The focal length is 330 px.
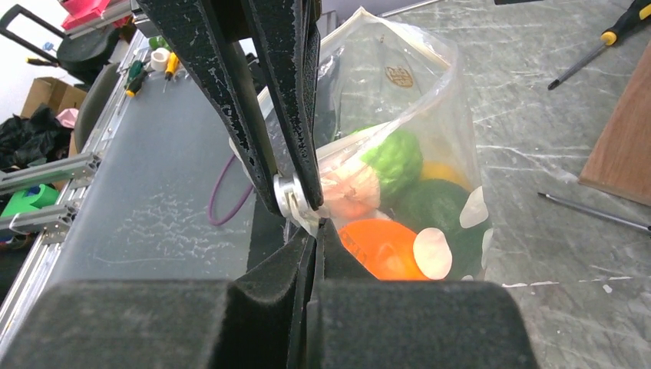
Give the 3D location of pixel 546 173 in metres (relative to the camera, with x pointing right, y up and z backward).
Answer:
(0.242, 0.011, -0.373)

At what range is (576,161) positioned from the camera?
36.8cm

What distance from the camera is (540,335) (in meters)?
0.298

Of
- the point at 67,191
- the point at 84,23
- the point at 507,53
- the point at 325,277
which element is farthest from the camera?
the point at 84,23

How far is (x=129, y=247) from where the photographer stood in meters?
0.522

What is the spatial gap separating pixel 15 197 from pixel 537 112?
0.990 metres

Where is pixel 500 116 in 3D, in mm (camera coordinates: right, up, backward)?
(220, 86, -430)

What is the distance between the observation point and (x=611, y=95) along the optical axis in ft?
1.295

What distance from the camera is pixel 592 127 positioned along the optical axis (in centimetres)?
38.3

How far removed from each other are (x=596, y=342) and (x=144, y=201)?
626 mm

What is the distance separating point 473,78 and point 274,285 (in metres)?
0.491

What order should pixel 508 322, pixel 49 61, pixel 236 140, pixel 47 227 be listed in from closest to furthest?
pixel 508 322 → pixel 236 140 → pixel 47 227 → pixel 49 61

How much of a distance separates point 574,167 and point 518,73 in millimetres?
163

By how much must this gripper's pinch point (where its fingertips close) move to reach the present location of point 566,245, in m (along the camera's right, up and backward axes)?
(0.240, -0.044, -0.180)

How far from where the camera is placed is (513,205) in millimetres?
365

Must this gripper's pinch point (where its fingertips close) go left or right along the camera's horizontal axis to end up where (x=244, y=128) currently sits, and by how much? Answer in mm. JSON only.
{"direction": "left", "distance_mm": 22}

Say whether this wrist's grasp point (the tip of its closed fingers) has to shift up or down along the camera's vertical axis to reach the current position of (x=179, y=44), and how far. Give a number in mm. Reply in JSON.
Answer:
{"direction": "up", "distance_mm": 57}

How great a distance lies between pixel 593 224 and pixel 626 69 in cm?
22.1

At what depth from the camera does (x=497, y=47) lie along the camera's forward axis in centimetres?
49.4

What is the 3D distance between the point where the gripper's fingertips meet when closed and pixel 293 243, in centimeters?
4.0

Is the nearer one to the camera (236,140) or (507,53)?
(236,140)

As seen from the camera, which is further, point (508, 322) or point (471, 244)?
point (471, 244)

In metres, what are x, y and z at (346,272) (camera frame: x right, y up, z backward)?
(0.004, -0.023, -0.085)

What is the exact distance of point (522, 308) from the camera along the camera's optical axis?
313 millimetres

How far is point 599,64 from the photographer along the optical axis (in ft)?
1.382

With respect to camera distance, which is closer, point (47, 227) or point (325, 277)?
point (325, 277)
